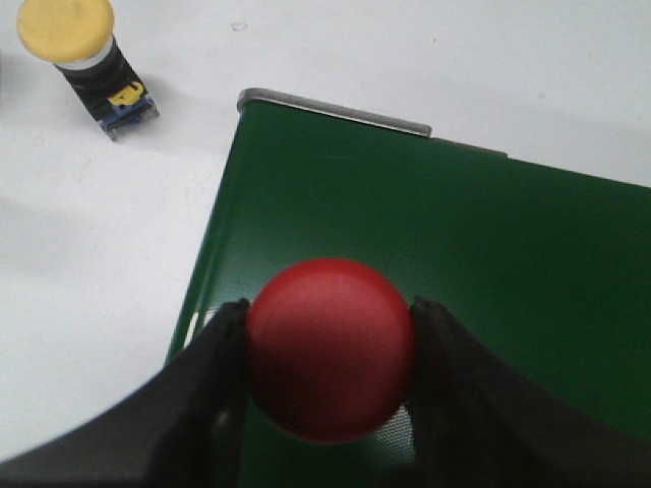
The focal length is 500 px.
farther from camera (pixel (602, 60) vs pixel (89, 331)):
Pixel (602, 60).
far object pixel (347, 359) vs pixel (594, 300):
Pixel (594, 300).
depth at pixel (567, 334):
7.4 in.
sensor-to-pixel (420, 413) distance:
4.4 in.
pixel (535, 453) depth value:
2.5 in.
